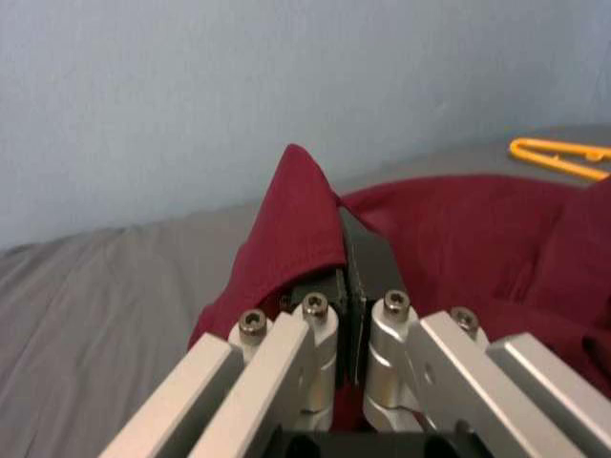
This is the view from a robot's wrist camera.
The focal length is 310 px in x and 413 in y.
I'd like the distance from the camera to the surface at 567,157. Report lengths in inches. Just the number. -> 19.4
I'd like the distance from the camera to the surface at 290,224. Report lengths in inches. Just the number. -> 4.9
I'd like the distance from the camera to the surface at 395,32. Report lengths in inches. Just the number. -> 21.3
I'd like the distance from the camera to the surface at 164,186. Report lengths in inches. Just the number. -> 22.3
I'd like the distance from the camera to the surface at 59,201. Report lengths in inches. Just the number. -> 21.4
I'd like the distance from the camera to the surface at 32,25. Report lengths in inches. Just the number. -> 17.7
